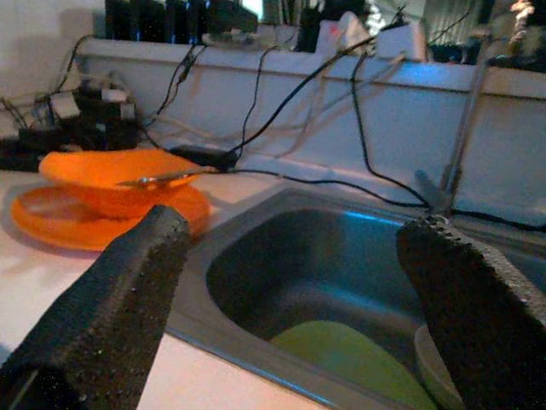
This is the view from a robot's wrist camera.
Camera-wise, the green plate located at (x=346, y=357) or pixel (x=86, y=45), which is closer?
The green plate located at (x=346, y=357) is in front.

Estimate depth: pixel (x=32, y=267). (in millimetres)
The camera is 313 mm from pixel (x=32, y=267).

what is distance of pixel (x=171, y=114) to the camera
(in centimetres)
About 77.9 cm.

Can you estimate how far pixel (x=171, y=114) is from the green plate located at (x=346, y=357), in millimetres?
I'd say 610 mm.

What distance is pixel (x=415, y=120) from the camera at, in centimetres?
Maybe 55.2 cm.

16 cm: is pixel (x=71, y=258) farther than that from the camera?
yes

